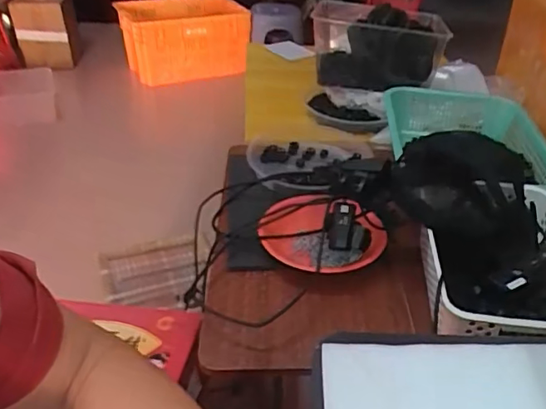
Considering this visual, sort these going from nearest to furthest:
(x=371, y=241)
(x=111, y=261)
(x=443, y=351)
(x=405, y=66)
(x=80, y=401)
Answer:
(x=80, y=401), (x=443, y=351), (x=371, y=241), (x=111, y=261), (x=405, y=66)

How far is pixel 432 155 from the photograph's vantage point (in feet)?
2.636

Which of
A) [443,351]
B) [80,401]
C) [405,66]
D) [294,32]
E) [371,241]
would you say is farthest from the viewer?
[294,32]

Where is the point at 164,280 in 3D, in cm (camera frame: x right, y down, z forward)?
(-21.2, 15.1, 113.0)

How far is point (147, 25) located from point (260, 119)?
1.338 m

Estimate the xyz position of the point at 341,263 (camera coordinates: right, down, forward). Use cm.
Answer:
(10.3, 8.9, 83.2)

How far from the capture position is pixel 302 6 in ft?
7.916

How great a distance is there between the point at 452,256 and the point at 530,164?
0.402 m

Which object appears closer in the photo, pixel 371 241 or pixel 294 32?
pixel 371 241

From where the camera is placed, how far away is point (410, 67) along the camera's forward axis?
1.346 m

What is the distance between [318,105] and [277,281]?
1.935 feet

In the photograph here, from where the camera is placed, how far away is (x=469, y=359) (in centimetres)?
42.5

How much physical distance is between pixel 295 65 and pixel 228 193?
0.549 meters

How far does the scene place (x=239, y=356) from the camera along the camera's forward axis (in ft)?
2.364

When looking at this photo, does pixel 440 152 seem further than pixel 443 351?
Yes

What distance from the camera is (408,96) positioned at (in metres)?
1.224

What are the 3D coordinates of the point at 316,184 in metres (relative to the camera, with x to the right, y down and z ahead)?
(0.072, -0.033, 0.925)

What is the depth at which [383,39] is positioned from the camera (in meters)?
1.206

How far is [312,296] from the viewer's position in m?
0.782

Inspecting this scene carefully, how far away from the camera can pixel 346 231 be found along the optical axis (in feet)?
2.543

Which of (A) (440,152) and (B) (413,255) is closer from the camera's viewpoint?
(A) (440,152)

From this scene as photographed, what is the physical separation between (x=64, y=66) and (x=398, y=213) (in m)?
2.229

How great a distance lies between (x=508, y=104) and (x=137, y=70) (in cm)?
179.5
